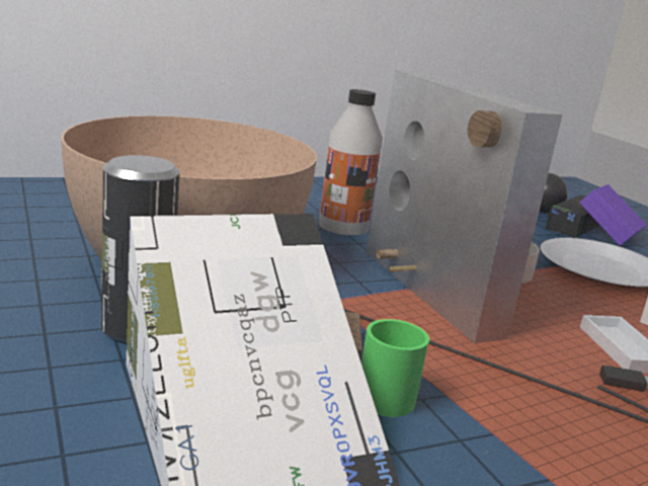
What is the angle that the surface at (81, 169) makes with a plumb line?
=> 2 degrees
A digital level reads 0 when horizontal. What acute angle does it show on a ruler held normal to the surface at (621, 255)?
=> 70 degrees
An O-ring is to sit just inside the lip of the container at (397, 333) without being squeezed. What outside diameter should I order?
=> 4 centimetres
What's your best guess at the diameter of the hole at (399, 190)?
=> 4 centimetres
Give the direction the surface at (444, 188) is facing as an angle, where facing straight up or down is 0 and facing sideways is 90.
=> 90 degrees
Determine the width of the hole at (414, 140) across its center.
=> 4 centimetres
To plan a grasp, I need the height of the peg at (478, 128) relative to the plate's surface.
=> 1 centimetre
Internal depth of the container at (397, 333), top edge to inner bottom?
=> 5 centimetres
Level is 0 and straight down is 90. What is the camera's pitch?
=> 21 degrees
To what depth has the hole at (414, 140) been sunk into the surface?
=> 1 centimetre
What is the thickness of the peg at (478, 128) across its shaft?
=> 3 centimetres
